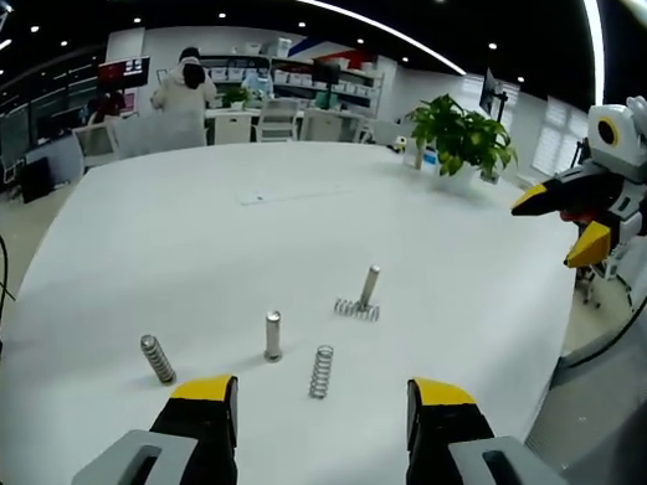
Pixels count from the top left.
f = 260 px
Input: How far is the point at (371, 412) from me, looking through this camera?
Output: From where the picture was taken, the point at (371, 412) is about 18.7 cm away.
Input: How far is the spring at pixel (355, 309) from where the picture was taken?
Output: The distance from the camera to the spring at pixel (355, 309) is 29.5 cm.
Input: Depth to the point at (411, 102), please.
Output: Seen from the camera, the point at (411, 102) lies at a depth of 618.8 cm.
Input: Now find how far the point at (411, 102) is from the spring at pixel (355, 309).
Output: The actual distance between the spring at pixel (355, 309) and the point at (411, 102) is close to 747.9 cm.
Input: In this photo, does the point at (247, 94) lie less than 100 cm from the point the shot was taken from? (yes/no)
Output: No.
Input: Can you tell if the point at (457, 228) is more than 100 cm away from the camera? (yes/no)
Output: No.
